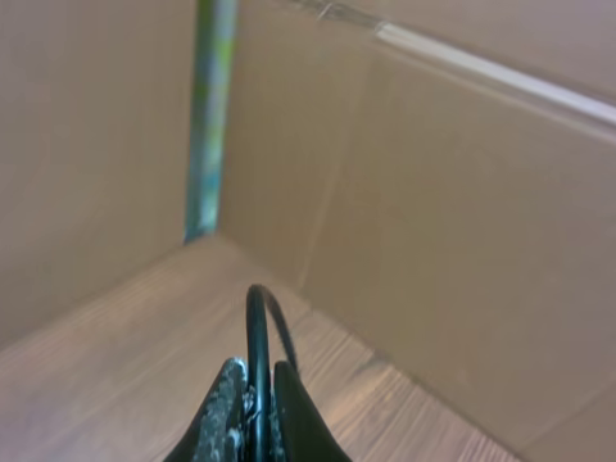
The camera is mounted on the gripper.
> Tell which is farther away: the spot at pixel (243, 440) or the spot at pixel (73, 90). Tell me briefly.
The spot at pixel (73, 90) is more distant.
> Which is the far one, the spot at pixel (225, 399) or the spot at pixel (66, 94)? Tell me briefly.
Farther: the spot at pixel (66, 94)
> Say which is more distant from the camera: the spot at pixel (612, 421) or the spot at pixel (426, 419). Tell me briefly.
The spot at pixel (426, 419), I'd say.
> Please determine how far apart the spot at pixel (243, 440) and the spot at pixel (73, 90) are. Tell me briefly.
About 493 millimetres, straight-line.
